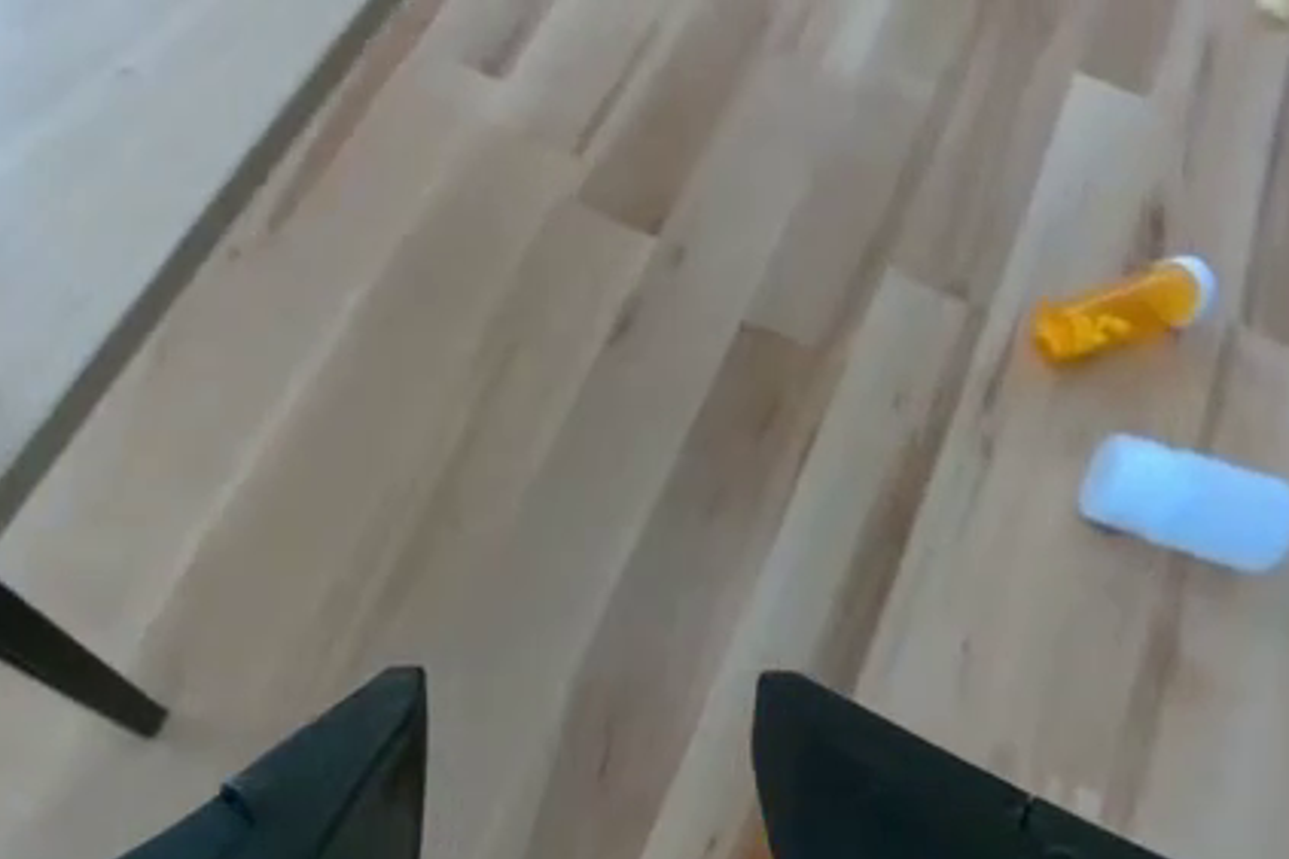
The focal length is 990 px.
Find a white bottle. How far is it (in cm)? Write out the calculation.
Location: (1214, 510)
Opposite edges: (1179, 549), (1206, 459)
Size in pixels = √((1206 − 1179)² + (549 − 459)²) = 94 px
Real size ≈ 3.2 cm
Depth = focal length × real size ÷ size in pixels = 990 × 3.2 ÷ 94 = 33.7 cm
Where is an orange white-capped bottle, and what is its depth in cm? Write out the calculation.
Location: (1153, 306)
Opposite edges: (1036, 344), (1214, 280)
Size in pixels = √((1214 − 1036)² + (344 − 280)²) = 189 px
Real size ≈ 6.9 cm
Depth = focal length × real size ÷ size in pixels = 990 × 6.9 ÷ 189 = 36.1 cm
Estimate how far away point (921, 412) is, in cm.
37.3
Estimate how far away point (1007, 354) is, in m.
0.384
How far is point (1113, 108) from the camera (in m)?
0.433
